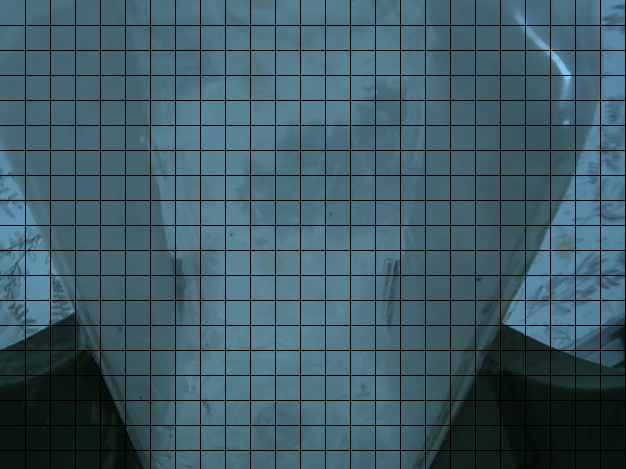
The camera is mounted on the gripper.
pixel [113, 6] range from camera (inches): 9
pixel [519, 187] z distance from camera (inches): 13
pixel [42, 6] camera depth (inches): 8
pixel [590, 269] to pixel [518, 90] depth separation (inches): 3
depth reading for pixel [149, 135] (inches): 9
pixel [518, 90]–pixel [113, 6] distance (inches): 9
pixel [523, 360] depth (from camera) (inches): 3
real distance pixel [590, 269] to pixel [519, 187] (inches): 4
